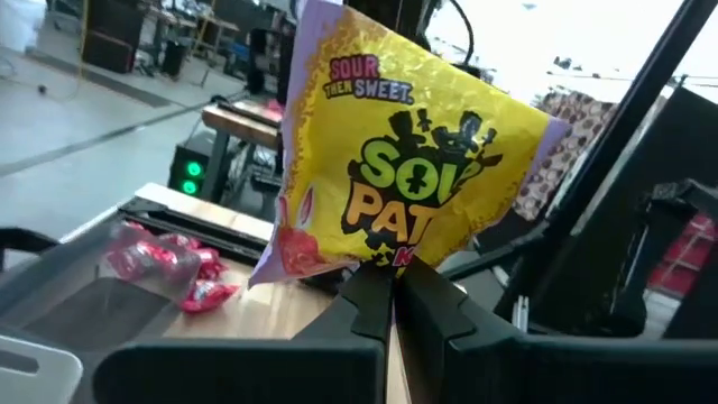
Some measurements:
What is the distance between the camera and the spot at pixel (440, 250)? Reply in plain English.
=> Estimated at 3.6 in.
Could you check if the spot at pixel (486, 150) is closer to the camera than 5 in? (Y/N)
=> Y
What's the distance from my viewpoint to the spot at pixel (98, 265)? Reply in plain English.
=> I'd estimate 19.7 in.
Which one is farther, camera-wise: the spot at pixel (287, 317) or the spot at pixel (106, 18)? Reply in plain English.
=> That would be the spot at pixel (106, 18).
